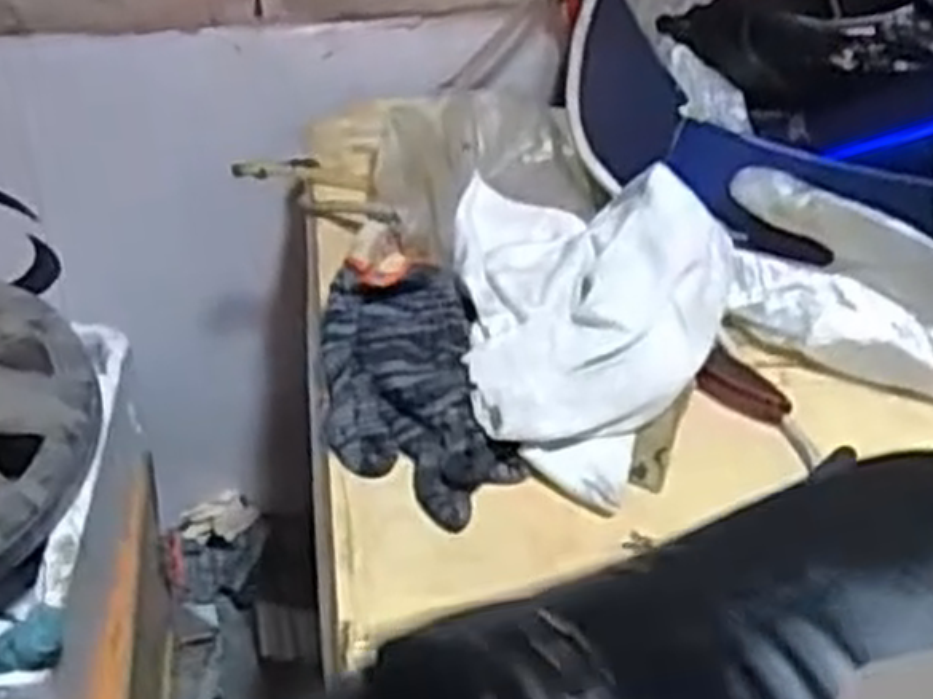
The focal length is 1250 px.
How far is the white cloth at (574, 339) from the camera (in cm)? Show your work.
Edges: (607, 203), (607, 512)
Real span ~ 15.1 cm
Span in the image = 512 - 203 = 309 px
Distance from the camera = focal length * real span / span in the image = 1250 * 15.1 / 309 = 61.1 cm
